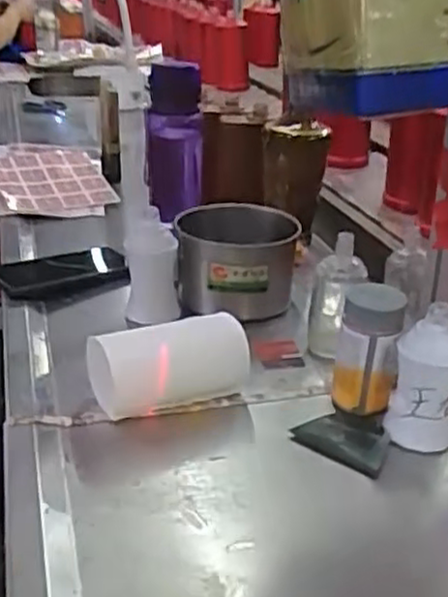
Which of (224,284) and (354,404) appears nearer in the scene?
(354,404)

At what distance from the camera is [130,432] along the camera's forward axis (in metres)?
0.620

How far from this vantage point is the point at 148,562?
1.532 feet

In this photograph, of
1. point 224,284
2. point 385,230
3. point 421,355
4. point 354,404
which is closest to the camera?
point 421,355

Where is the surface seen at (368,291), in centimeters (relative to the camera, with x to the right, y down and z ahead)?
(12.4, -0.6, 61.9)

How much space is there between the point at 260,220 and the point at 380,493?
38.9 cm

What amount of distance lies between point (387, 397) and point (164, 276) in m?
0.280

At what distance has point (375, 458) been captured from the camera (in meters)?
0.568

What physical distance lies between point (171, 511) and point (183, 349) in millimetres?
184

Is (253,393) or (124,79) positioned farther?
(124,79)

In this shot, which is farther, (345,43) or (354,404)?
(354,404)

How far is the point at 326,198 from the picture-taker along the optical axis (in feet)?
3.498

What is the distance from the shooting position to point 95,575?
1.500ft

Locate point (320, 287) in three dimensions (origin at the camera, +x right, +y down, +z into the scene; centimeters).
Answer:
(9.7, -1.0, 72.2)

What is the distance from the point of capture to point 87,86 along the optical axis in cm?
213.4

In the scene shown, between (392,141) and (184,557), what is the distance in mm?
914

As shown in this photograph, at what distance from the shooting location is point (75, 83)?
7.031 ft

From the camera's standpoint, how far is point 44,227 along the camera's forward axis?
1101mm

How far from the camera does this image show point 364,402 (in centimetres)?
62.7

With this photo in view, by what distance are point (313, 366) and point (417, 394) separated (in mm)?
180

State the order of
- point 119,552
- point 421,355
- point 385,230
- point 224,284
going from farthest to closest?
point 385,230 → point 224,284 → point 421,355 → point 119,552

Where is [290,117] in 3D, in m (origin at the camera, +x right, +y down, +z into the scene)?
(0.090, -0.243, 0.994)

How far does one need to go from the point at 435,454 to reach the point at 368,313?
129mm
